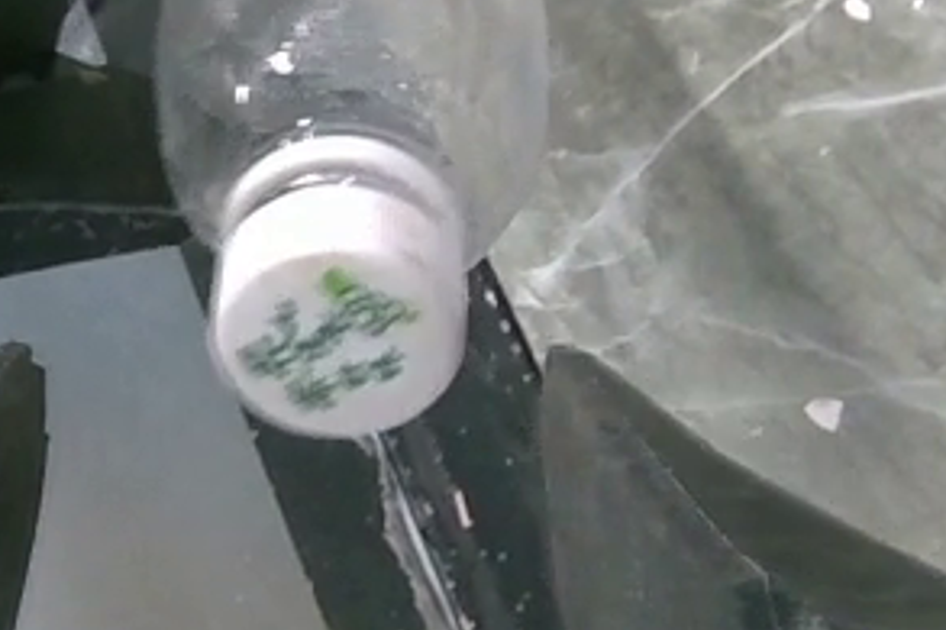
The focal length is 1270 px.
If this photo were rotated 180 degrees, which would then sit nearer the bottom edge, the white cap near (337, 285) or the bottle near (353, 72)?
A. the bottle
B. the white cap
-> A
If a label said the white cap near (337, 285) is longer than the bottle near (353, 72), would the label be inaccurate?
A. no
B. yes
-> B
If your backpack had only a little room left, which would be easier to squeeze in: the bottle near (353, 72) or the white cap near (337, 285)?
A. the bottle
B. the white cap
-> B
